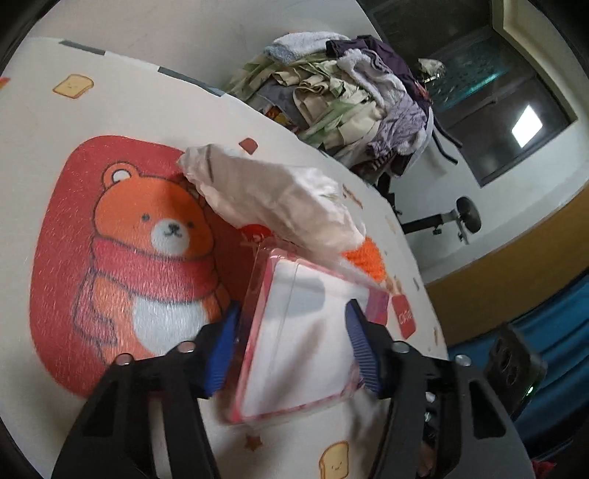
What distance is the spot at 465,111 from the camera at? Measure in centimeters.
Depth: 107 cm.
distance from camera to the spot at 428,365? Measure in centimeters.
About 7 cm from the camera.
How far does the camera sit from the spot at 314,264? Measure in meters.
Its depth is about 0.13 m.
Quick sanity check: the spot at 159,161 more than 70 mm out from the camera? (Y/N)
Y
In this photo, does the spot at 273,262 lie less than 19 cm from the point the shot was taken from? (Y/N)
Y
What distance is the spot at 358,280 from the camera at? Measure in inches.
Close to 6 in.
